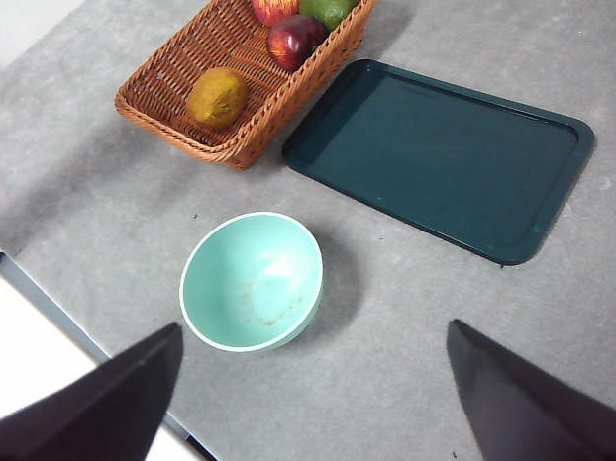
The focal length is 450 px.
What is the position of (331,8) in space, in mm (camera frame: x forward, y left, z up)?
(489, -25, 243)

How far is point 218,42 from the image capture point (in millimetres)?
556

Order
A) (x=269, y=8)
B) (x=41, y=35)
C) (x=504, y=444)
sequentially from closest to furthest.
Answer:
(x=504, y=444)
(x=269, y=8)
(x=41, y=35)

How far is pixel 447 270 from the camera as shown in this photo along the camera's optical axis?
37.7 cm

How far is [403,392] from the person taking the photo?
0.340m

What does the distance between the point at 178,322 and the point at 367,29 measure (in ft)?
1.332

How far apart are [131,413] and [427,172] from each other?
1.229 feet

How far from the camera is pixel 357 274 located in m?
0.397

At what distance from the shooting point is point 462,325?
11.5 cm

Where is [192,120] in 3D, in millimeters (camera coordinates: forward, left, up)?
(532, 137, 131)

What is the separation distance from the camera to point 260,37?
577mm

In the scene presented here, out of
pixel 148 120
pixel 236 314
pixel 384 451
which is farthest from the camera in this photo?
pixel 148 120

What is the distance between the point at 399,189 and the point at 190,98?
0.254 m

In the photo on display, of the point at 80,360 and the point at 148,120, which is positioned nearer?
the point at 80,360

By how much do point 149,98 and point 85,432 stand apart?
1.668 feet

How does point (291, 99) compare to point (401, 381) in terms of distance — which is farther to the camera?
point (291, 99)

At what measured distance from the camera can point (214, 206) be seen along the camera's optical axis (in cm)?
47.6

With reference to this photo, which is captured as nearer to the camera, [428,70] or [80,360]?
[80,360]

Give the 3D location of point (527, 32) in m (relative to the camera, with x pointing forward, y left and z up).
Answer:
(0.482, -0.238, 0.216)

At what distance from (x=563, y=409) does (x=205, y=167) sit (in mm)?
468

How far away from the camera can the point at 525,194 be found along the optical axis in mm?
389

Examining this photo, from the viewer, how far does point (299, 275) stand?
15.97 inches

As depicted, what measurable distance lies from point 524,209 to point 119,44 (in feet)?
1.978
